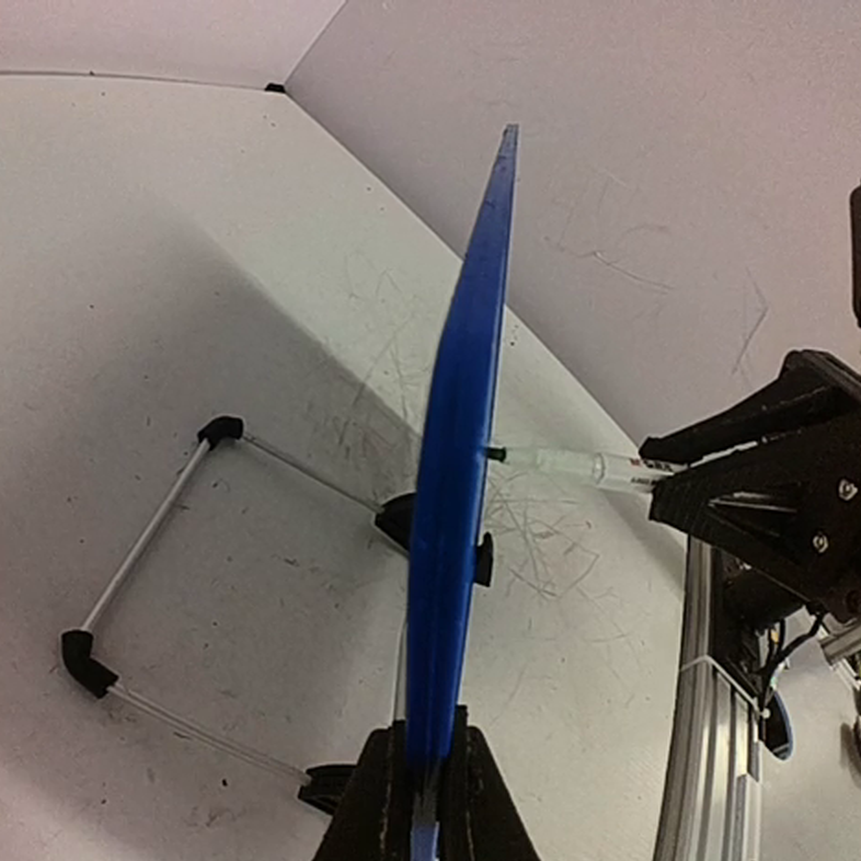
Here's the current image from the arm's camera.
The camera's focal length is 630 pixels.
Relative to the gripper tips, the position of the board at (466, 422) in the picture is higher.
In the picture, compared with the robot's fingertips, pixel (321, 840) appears lower.
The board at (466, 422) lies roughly 61 millimeters from the fingertips.
